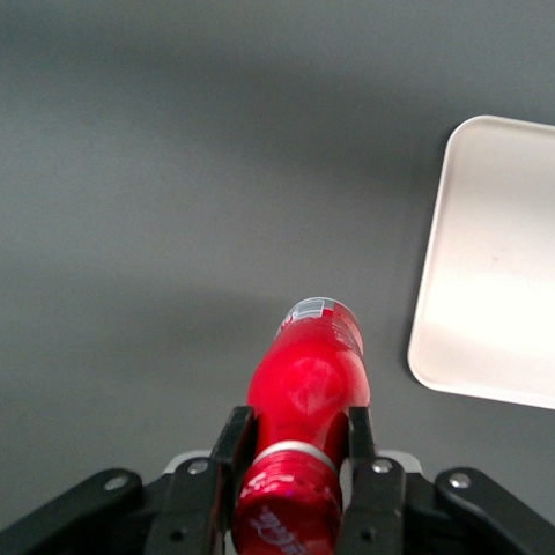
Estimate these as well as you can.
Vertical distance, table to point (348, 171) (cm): 0.0
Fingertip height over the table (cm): 29.1
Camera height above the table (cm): 44.1
